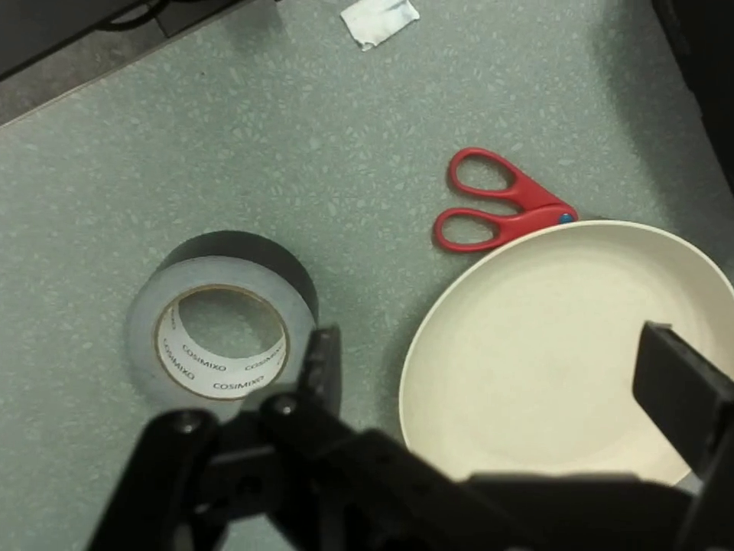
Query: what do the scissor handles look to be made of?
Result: Red plastic
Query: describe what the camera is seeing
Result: A speckled grey-green surface with a roll of tape, red-handled scissors and a round cream dish, with black gripper parts in the foreground.
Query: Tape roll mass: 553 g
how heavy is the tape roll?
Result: 553 g
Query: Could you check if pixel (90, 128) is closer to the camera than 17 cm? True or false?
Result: False.
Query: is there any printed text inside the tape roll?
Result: Yes, the inner core has a brand name printed on it.
